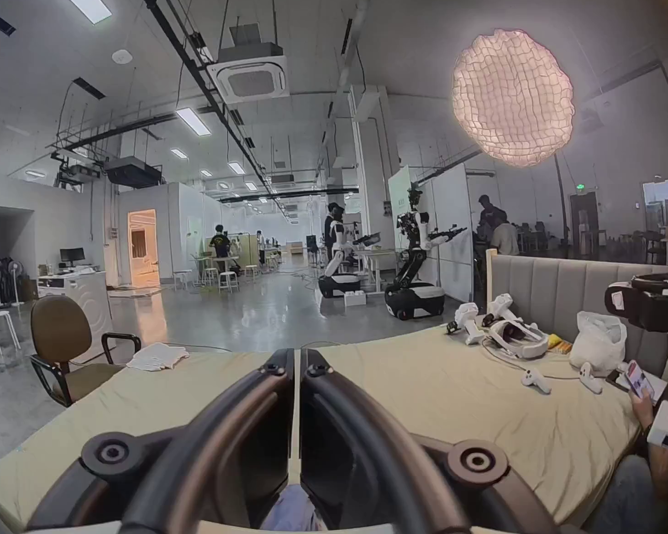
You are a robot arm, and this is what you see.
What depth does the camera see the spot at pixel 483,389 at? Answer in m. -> about 0.73 metres
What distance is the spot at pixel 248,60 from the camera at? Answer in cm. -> about 233 centimetres
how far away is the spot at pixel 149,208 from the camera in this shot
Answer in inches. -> about 233 inches
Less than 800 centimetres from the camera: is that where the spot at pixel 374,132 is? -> yep
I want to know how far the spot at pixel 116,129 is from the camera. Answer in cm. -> about 351 centimetres
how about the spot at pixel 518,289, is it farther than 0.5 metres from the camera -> yep
